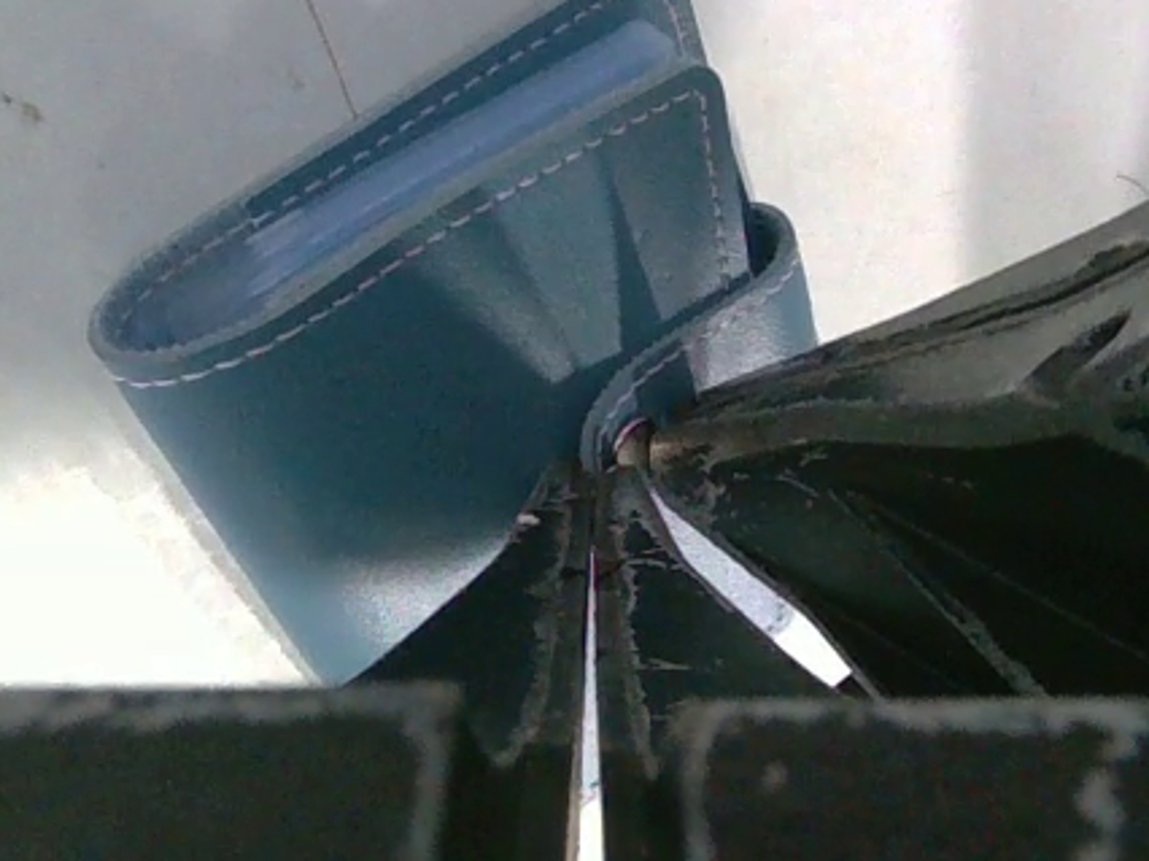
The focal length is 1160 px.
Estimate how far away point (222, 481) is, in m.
0.12
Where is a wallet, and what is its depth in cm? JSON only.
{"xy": [403, 333], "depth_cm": 12.1}
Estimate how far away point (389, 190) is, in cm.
12.4
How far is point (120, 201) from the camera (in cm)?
11.4
